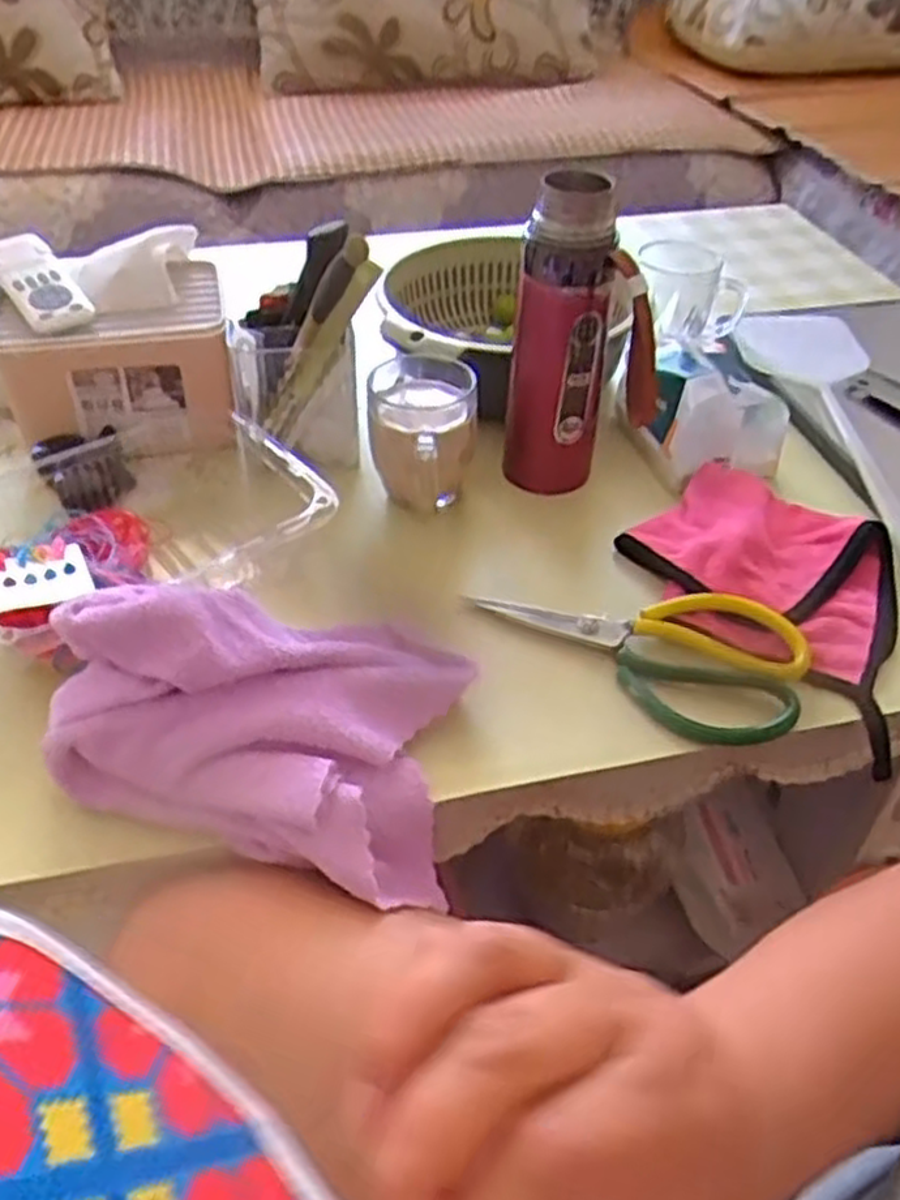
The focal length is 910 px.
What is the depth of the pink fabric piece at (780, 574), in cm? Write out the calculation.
Edges: (614, 539), (891, 768)
Physical size ≈ 23.8 cm
Apparent size = sqrt((891 - 614)^2 + (768 - 539)^2) = 359 px
Depth = focal length * physical size / apparent size = 910 * 23.8 / 359 = 60.3 cm
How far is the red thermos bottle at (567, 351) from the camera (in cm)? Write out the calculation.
Edges: (579, 168), (544, 496)
Physical size ≈ 23.6 cm
Apparent size = sqrt((579 - 544)^2 + (496 - 168)^2) = 330 px
Depth = focal length * physical size / apparent size = 910 * 23.6 / 330 = 65.1 cm
